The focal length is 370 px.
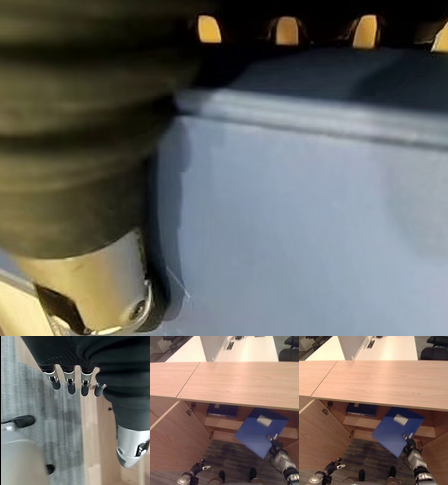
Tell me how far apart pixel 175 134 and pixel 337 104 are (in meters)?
0.03

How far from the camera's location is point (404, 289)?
62 mm

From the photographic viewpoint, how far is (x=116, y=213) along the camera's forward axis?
78 millimetres

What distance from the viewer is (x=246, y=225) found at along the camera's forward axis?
0.07 m

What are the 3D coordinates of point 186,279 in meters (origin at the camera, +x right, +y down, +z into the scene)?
(-0.009, 0.027, 0.089)

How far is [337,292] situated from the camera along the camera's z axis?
6.8cm

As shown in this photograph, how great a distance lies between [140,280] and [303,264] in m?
0.04

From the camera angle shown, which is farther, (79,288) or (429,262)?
(79,288)

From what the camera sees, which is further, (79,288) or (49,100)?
(79,288)

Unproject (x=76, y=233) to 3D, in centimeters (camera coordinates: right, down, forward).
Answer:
(-3.0, 1.3, 7.6)

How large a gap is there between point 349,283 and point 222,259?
0.090ft

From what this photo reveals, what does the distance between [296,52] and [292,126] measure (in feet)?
0.09

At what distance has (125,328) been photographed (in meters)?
0.10

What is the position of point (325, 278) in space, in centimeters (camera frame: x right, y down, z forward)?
(1.9, 2.1, 6.8)

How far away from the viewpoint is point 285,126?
0.06 metres

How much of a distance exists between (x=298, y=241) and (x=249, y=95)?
28 millimetres

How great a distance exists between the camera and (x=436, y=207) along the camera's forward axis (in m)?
0.06

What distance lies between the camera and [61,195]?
71 millimetres

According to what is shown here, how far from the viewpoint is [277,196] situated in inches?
2.68

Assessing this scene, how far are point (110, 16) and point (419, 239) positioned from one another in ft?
0.20
